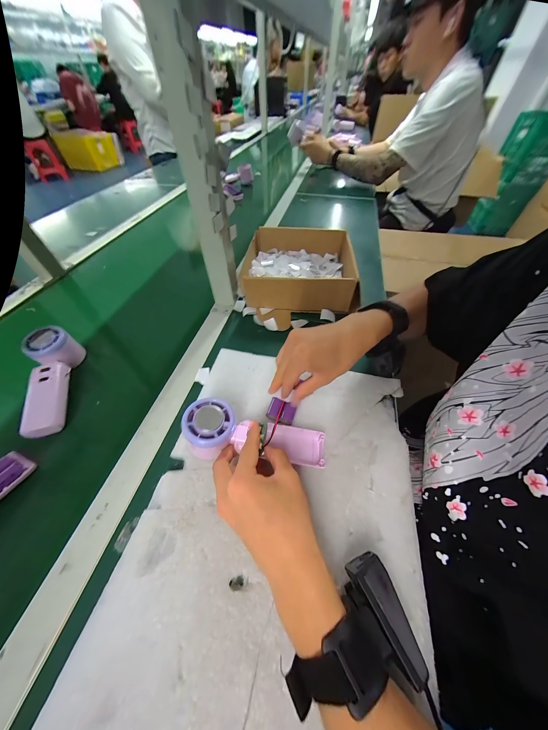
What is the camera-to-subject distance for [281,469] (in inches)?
8.74

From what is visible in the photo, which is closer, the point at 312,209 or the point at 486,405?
the point at 486,405

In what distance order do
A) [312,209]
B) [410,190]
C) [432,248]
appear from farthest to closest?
[410,190], [312,209], [432,248]

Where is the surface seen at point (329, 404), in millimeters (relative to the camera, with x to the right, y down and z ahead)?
(77, 55, 321)

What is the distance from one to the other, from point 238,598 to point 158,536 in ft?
0.31

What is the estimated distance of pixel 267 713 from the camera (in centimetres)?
16.6

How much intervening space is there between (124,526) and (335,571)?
22.1 centimetres

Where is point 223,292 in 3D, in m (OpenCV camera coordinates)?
(-0.099, -0.143, 0.455)

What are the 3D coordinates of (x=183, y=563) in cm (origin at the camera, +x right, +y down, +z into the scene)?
(-8.6, 18.9, 21.9)

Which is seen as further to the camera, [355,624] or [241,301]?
[241,301]

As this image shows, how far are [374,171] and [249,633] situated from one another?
1.27 m

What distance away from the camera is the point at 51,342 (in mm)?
343

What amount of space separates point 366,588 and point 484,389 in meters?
0.20

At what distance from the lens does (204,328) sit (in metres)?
0.43

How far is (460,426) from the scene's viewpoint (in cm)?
22.2

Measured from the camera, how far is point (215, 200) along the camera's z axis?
0.33 meters

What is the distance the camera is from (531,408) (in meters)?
0.18

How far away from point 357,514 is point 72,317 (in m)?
0.78

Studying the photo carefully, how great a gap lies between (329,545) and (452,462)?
14.4cm

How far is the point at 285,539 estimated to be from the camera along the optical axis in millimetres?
182

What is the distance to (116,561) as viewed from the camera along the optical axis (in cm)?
22.7

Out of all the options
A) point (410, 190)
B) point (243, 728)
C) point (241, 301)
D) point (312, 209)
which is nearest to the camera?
point (243, 728)

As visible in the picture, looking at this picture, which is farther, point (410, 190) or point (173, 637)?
point (410, 190)
